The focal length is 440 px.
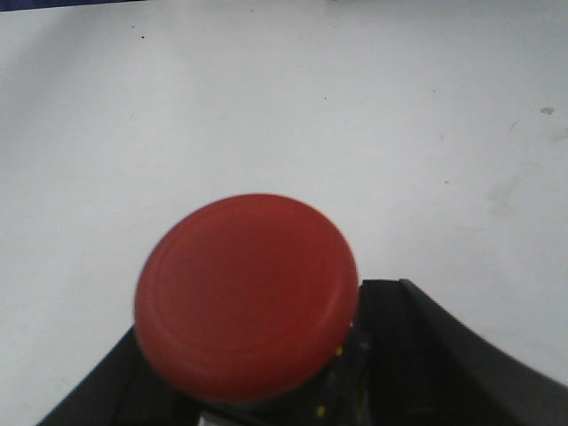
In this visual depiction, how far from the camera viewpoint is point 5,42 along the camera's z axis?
280 millimetres

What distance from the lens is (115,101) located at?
0.841 feet

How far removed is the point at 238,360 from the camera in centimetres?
6.7

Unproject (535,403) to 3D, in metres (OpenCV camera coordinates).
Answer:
(0.035, 0.029, 0.062)

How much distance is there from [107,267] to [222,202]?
0.317ft

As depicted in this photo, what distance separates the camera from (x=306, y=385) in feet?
0.24

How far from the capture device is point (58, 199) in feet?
0.68

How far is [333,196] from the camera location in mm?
186

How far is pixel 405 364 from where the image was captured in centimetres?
8.4

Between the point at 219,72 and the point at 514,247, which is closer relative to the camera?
the point at 514,247

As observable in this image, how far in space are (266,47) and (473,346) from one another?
0.691 ft

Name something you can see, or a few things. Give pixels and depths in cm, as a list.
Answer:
- red button (246, 296): 7.5 cm

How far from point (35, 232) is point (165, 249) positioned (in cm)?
14.3

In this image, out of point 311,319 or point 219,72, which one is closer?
point 311,319

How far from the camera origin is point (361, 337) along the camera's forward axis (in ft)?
0.29

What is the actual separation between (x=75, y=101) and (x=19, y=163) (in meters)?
0.06

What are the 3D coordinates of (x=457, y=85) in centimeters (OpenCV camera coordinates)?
(8.4, -5.5, 21.3)

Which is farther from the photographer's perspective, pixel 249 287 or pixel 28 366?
pixel 28 366
